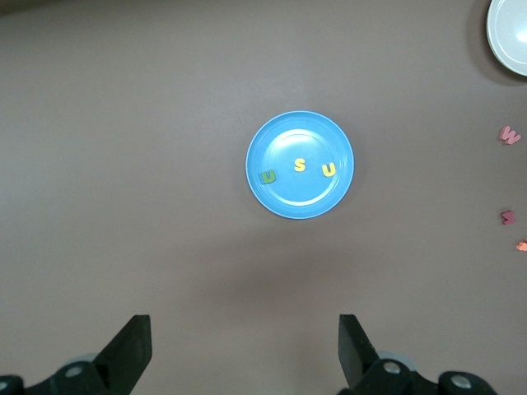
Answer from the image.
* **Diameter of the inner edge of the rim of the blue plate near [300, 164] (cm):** 18.5 cm
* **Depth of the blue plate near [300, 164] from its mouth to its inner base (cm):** 1.7 cm
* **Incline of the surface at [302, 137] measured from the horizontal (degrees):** 3°
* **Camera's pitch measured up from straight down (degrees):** 6°
